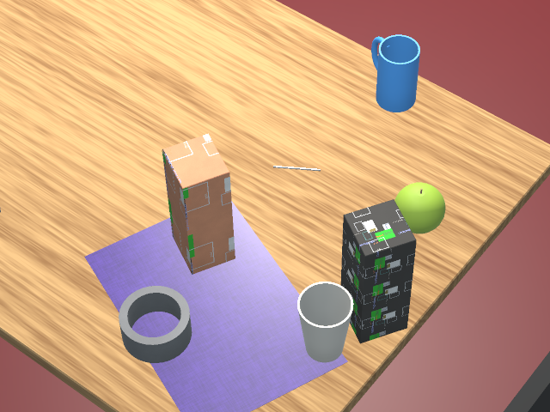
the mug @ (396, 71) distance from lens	219 cm
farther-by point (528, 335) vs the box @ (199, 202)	91 cm
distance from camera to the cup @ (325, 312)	197 cm
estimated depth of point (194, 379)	196 cm
